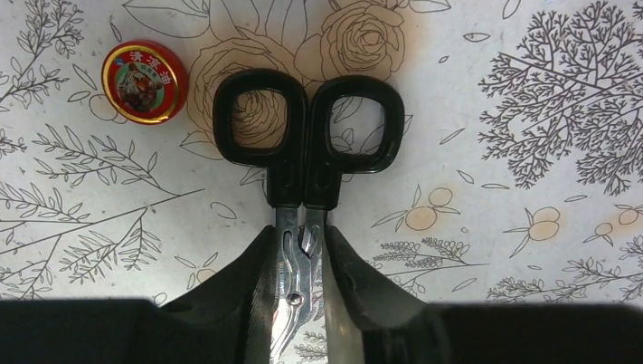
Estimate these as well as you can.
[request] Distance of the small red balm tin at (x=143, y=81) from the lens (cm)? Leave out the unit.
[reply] 11.8
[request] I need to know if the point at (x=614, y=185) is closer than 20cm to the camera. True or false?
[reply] true
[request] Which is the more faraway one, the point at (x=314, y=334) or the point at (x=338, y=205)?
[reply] point at (x=314, y=334)
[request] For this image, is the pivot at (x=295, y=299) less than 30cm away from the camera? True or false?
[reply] true
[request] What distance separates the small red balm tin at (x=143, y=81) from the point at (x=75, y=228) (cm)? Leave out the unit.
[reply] 7.2
